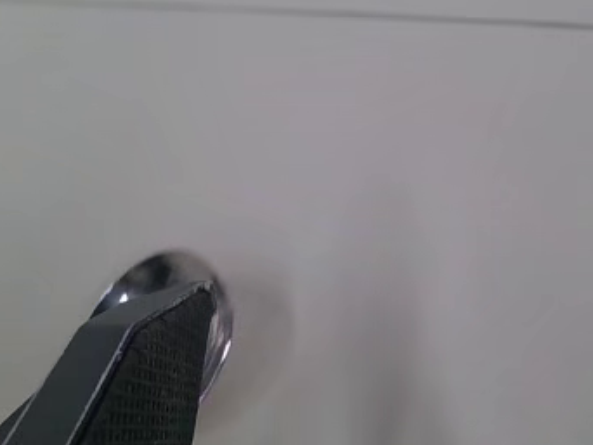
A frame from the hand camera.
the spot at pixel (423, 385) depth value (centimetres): 17.3
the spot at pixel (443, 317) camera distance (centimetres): 18.8
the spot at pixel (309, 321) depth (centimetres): 19.0
